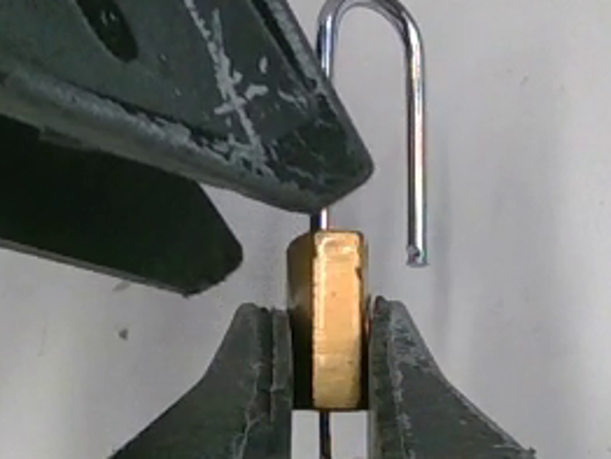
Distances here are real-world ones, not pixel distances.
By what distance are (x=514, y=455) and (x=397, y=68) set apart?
0.182 meters

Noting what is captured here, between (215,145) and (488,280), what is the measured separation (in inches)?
4.85

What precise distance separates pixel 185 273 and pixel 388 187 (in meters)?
0.086

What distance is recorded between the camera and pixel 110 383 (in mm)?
284

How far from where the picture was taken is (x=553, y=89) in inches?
8.93

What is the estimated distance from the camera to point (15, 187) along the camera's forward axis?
6.63 inches

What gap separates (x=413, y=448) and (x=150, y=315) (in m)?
0.204

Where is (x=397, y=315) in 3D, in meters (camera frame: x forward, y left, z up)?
(0.137, -0.014, -0.013)

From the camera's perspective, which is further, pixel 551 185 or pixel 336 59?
pixel 336 59

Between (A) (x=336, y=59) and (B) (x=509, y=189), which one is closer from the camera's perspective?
(B) (x=509, y=189)

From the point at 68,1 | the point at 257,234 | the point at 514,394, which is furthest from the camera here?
the point at 257,234

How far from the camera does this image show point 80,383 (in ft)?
0.956

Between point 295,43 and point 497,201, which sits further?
point 497,201

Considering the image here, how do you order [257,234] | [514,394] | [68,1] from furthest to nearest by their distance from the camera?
1. [257,234]
2. [514,394]
3. [68,1]

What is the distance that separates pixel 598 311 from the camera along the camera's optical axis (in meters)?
0.206

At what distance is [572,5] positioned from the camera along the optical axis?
230mm

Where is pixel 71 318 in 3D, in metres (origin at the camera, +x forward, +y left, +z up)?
(0.301, 0.076, -0.029)

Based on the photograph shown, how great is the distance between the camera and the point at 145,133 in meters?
0.113

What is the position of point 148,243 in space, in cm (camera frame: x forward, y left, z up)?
(17.5, 3.0, -0.3)

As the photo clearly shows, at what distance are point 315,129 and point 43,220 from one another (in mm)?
69

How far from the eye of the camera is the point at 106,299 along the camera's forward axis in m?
0.295

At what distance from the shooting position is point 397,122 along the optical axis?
0.250 m

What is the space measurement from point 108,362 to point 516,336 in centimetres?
13.3
